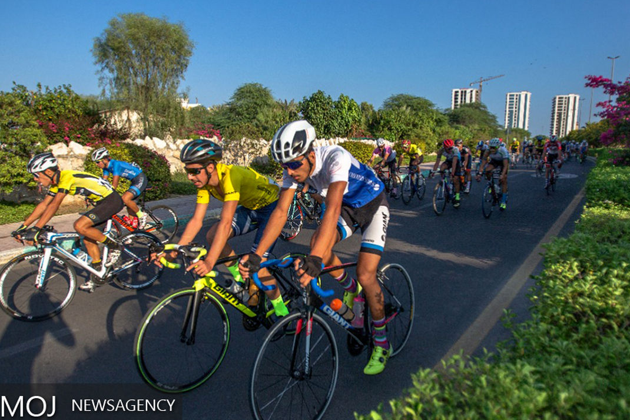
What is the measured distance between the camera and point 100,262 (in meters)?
5.59

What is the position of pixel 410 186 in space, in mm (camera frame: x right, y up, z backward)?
(2970, 730, -13156)

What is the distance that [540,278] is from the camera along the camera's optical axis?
10.5 feet

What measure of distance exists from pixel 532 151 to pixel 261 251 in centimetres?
3143

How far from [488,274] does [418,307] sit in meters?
1.80

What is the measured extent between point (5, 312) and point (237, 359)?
3.15m

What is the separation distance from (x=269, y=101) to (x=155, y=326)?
45.9m

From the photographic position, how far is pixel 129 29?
34925 millimetres

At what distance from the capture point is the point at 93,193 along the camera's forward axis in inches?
230

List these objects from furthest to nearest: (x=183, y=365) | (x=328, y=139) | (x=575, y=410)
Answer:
1. (x=328, y=139)
2. (x=183, y=365)
3. (x=575, y=410)

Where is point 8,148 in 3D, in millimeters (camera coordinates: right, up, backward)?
(-7869, 1587, -10531)

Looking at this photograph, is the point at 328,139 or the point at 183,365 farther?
the point at 328,139

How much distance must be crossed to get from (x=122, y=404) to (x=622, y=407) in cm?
334

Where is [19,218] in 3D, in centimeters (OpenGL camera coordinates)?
(-748, -21, -1034)

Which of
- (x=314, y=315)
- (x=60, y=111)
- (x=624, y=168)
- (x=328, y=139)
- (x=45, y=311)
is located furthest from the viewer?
(x=328, y=139)

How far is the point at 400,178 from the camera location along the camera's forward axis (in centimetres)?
1415

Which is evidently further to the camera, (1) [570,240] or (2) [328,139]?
(2) [328,139]

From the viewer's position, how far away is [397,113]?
1560 inches

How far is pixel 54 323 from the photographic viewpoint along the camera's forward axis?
4748 millimetres

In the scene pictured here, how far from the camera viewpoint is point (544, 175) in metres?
21.8

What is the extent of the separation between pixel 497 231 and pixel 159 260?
7.83 metres

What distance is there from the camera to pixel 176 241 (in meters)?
8.69

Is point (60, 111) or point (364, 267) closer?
point (364, 267)
